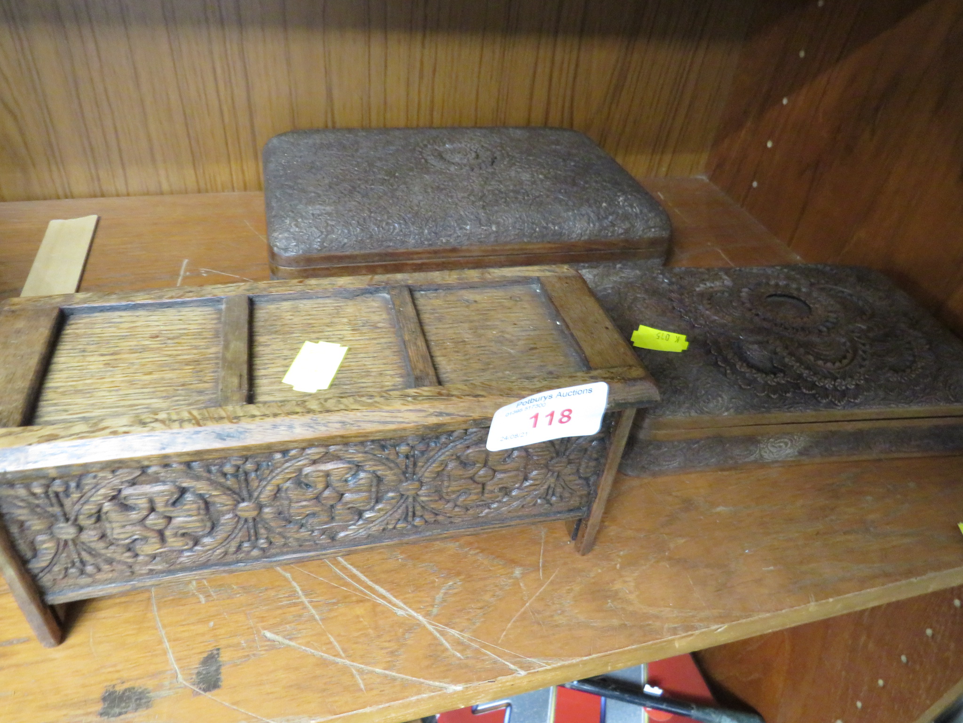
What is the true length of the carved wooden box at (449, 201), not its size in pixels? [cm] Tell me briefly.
I make the carved wooden box at (449, 201) about 22 centimeters.

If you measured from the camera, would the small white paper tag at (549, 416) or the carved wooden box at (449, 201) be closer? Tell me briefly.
Should be the small white paper tag.

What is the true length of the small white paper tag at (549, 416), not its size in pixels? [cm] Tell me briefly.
I'd put the small white paper tag at (549, 416) at 5 centimeters.

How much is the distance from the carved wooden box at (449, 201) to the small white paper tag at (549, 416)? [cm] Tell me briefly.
Approximately 18 centimeters.

